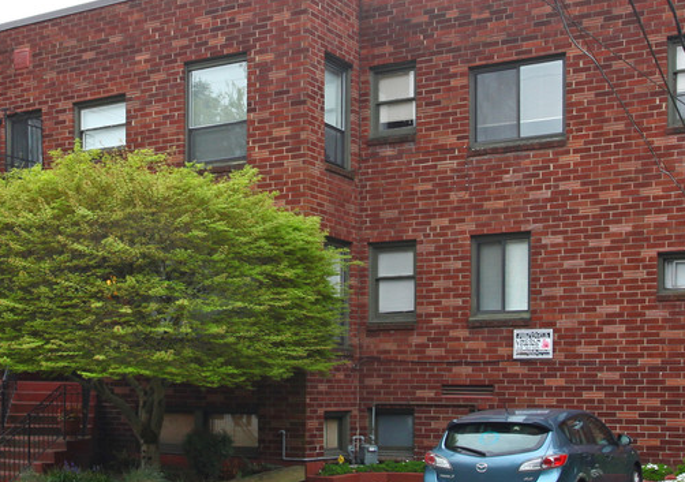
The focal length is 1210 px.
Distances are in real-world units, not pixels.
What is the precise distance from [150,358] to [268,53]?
20.8 feet

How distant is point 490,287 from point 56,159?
7.07 meters

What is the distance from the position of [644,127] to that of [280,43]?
5.64 metres

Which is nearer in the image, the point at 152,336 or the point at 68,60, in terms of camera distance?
the point at 152,336

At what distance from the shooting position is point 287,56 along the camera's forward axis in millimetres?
18758

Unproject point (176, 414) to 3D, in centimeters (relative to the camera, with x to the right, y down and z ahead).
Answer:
(-267, 279, 1938)

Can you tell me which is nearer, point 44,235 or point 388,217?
point 44,235

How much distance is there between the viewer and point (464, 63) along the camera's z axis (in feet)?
63.2

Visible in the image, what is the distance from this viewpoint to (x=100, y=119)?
2100 centimetres

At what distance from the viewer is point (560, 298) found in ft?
60.4

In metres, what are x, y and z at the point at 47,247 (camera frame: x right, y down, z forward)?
(-3.71, 0.09, 14.98)

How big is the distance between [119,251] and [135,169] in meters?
1.23

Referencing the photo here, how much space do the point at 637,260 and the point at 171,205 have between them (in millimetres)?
7123

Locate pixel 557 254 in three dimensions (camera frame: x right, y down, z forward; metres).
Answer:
(3.24, 0.20, 18.51)

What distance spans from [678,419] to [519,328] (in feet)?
8.75

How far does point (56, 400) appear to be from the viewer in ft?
65.4

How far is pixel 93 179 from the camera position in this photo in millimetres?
15180

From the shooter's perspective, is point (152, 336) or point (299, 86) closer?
point (152, 336)

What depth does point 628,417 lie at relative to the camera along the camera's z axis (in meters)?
17.8

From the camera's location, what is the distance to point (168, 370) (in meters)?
14.7

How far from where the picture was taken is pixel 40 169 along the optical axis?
16053 mm
